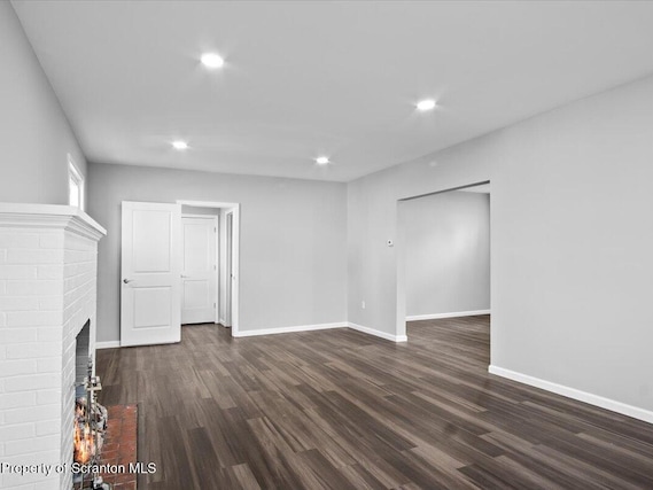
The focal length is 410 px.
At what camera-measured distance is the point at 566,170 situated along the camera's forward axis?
12.2ft

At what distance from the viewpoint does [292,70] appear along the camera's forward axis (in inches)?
117

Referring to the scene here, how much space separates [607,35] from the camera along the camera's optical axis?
2.51 meters

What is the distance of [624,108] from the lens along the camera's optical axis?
3.27m

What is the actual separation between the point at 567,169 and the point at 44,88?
13.9 feet

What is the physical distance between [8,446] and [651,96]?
4.38 metres

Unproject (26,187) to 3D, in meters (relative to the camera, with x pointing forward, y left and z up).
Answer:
(2.44, 1.78, 0.34)

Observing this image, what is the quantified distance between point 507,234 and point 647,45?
2.01 metres

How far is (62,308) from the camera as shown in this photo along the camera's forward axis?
173 centimetres

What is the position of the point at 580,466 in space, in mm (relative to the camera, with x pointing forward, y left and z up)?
(2492, -1511, -1320)

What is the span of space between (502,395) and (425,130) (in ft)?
8.81

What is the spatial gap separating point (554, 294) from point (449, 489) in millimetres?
2277

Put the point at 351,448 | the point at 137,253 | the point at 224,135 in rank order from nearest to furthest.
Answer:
1. the point at 351,448
2. the point at 224,135
3. the point at 137,253

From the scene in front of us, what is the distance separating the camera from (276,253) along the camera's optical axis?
681cm

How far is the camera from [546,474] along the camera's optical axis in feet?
7.87

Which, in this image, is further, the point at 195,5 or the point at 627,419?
the point at 627,419

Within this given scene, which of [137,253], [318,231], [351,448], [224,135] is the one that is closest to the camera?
[351,448]

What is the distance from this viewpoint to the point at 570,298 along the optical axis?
366 centimetres

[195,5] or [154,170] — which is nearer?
[195,5]

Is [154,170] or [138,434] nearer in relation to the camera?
[138,434]

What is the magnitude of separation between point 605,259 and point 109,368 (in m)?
5.04

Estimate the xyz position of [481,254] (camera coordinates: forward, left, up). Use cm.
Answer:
(875, -325, -19)

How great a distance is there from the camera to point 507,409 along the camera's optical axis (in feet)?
11.1
